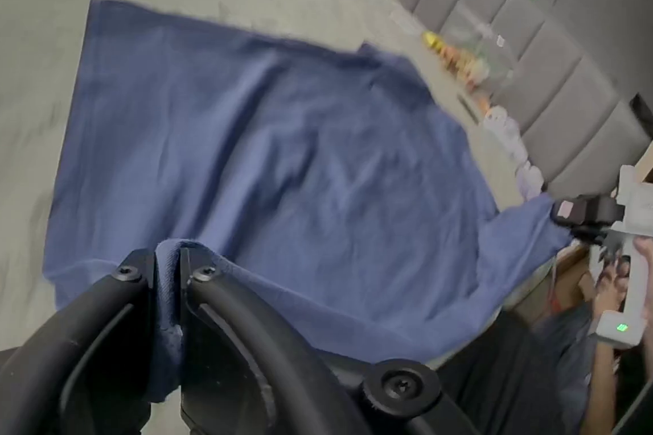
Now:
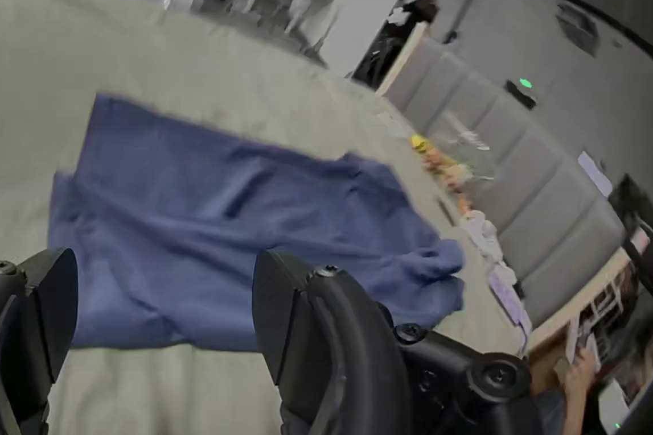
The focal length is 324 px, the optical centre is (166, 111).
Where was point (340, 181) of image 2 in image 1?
[360, 73]
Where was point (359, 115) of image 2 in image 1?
[370, 13]
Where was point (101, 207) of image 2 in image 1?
[108, 109]
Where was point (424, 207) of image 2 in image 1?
[448, 102]
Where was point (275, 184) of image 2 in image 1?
[293, 76]
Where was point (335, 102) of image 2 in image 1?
[344, 0]
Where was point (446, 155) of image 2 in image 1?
[463, 51]
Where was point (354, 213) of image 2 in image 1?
[379, 105]
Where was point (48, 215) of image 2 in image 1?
[50, 126]
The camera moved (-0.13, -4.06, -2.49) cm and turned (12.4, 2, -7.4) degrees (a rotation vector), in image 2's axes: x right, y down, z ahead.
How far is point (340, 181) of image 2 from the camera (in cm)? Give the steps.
In image 1: (360, 73)
Lens distortion: too large to triangulate
Depth by eye ~ 49.4 cm
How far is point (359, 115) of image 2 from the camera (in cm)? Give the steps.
In image 1: (370, 13)
Lens distortion: too large to triangulate
Depth by eye ~ 89.0 cm
